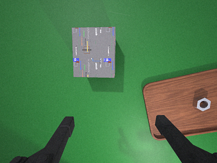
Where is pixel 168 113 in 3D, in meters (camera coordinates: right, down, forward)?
(0.174, 0.093, 0.318)

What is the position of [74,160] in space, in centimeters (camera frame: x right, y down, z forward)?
(-11.4, 26.5, 36.2)

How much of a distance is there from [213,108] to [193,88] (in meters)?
0.081

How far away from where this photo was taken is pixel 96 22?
0.305 metres

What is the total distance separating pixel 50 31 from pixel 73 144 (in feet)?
1.165

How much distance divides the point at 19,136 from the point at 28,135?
3.2cm

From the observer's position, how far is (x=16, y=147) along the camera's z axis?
372 mm

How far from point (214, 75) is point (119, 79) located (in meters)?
0.250

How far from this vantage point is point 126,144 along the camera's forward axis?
342 mm

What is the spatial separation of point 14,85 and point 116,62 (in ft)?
1.069

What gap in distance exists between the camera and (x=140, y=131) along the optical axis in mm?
333

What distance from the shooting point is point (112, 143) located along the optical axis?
345 millimetres

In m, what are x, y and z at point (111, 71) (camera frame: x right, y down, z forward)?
(0.006, -0.020, 0.224)

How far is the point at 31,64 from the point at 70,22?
171 mm

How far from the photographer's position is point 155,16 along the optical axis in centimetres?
29.3

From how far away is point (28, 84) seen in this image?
13.41 inches

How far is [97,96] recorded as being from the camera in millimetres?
330

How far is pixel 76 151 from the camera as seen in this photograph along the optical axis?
1.173 ft
